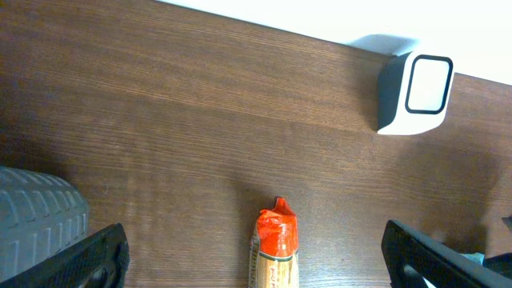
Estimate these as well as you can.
How far is the grey ribbed bin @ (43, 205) from my fingertips? 236 mm.
